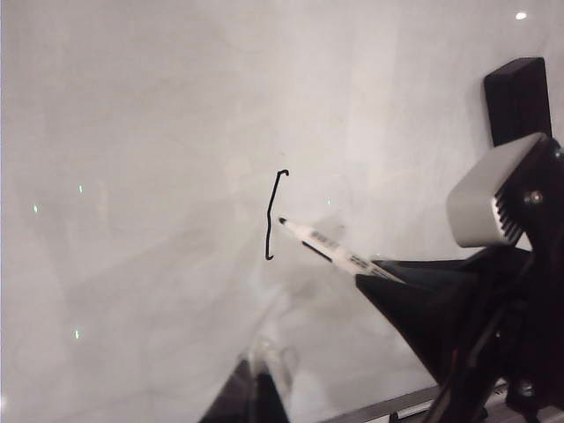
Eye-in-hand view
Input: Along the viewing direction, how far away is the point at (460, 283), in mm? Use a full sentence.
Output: Looking through the camera, the point at (460, 283) is about 228 mm away.
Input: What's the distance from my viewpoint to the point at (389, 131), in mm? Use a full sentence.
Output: From the viewpoint of this photo, the point at (389, 131) is 349 mm away.
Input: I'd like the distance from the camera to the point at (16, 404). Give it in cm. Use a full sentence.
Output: Measured from the camera, the point at (16, 404) is 28.0 cm away.
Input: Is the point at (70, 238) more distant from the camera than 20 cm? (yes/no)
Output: Yes
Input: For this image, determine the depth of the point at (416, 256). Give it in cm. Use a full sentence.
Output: Measured from the camera, the point at (416, 256) is 40.3 cm away.
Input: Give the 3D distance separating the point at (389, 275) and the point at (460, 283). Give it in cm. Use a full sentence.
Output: A straight line from the point at (389, 275) to the point at (460, 283) would be 4.4 cm long.
